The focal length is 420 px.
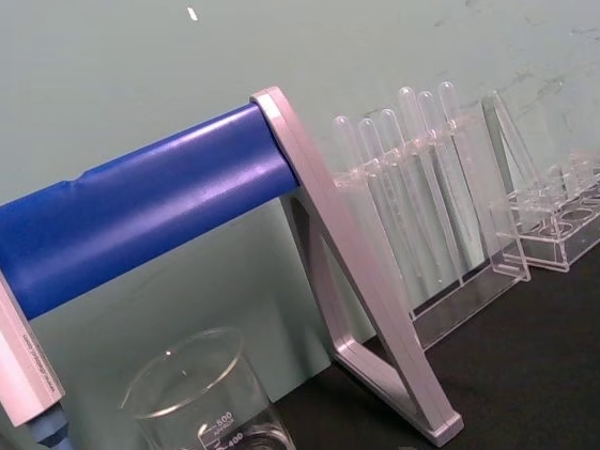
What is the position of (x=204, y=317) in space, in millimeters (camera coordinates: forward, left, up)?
(399, 89, -87)

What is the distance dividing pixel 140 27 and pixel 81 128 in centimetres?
10.2

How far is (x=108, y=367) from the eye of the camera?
379mm

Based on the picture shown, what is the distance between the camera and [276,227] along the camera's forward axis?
1.313ft

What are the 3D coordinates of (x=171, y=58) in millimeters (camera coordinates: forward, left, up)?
(370, 114, 149)

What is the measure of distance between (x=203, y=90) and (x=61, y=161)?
0.135 m

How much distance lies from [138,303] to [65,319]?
59 millimetres

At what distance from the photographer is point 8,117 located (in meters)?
0.331

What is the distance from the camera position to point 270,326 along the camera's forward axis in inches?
16.53

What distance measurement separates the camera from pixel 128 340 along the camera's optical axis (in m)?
0.380

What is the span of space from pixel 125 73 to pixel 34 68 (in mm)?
68

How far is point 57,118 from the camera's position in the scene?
344mm

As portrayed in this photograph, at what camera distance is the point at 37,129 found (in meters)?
0.339

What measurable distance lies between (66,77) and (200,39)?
4.63 inches

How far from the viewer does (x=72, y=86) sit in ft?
1.132

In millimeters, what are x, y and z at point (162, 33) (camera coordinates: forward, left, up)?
(366, 122, 169)

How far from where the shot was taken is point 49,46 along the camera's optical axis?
0.336 metres

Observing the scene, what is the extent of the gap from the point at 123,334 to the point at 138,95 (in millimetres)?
210
